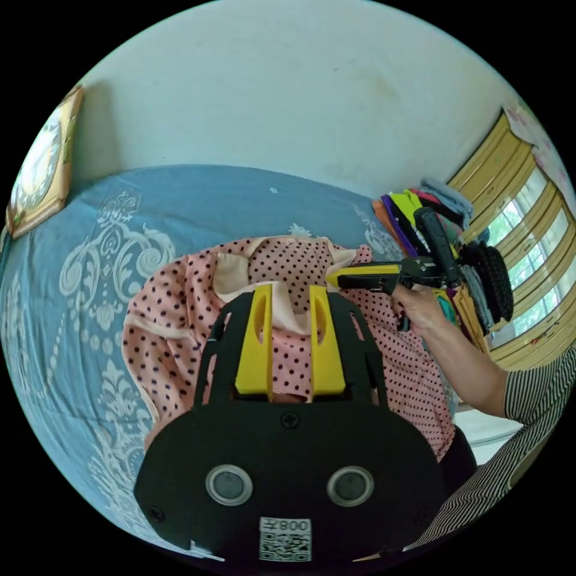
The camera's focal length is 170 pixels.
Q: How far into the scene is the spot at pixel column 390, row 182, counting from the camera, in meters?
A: 0.899
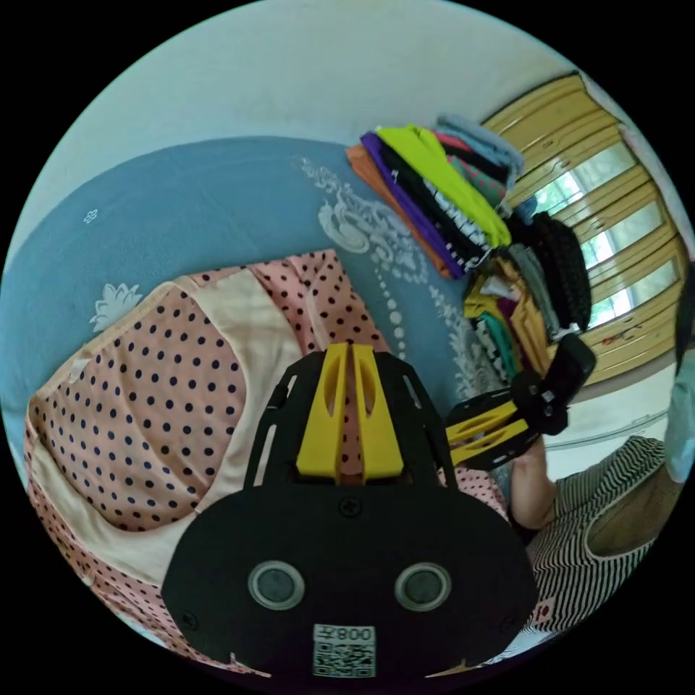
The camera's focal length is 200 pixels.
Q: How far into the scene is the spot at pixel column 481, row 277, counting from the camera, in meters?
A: 0.569
